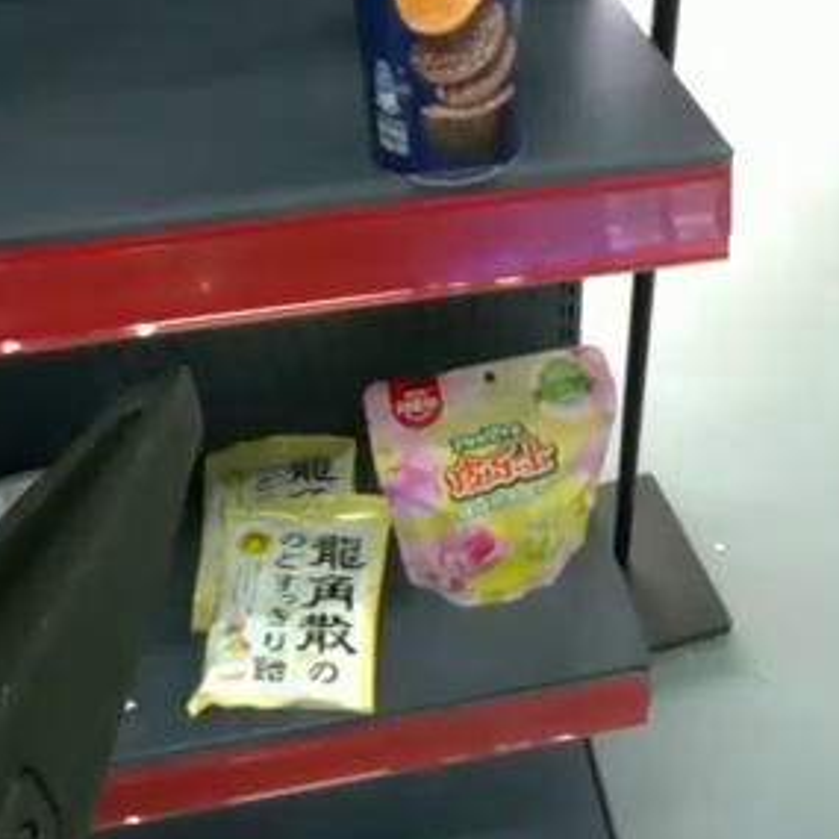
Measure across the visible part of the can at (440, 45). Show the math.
Actual span: about 5.8 cm
Opposite edges: (360, 45), (519, 45)
Span in the image = 519 - 360 = 159 px
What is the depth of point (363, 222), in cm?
37.4
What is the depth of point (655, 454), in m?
1.490
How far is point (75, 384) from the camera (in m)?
0.776
